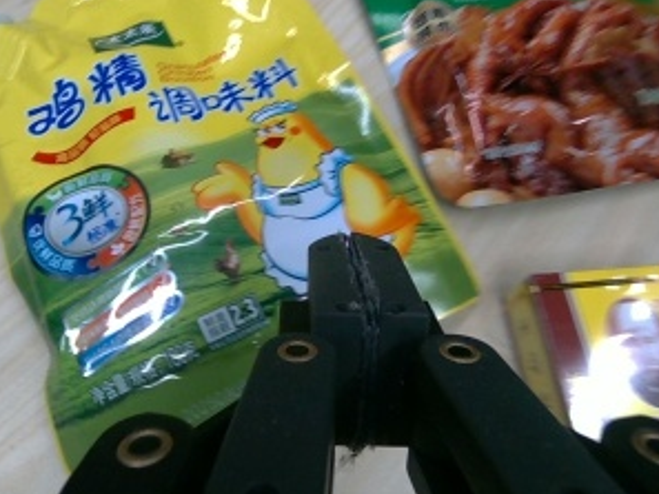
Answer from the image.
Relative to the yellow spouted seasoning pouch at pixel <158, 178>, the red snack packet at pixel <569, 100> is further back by 0.043 m.
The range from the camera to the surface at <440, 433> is 0.064 m.
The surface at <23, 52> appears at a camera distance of 0.184 m.
